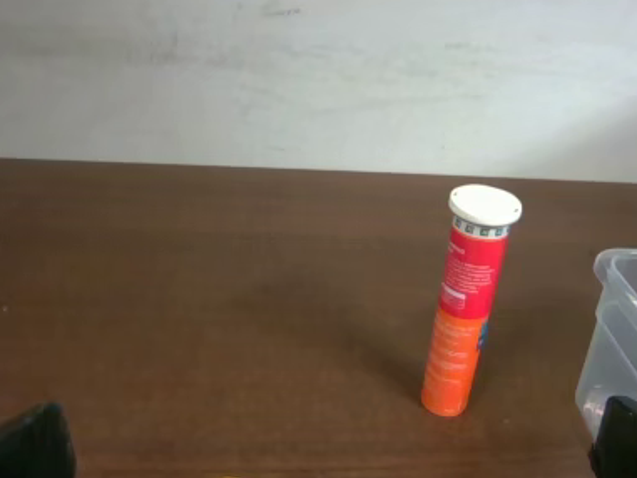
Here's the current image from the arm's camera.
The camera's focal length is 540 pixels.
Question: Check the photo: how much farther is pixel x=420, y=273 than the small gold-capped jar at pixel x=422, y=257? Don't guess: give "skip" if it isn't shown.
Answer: skip

Question: What distance separates pixel x=504, y=134 from the camera?
Answer: 0.605 metres.

Question: Locate a pale wall and estimate the distance from the camera (metres). Don't guess: give "skip" if it isn't shown.
Answer: x=338, y=35, 0.558 metres

Question: Which sits further from the lens, the tube or pixel x=56, y=66? Don't guess: give "skip" if it isn't shown.
Answer: Pixel x=56, y=66.

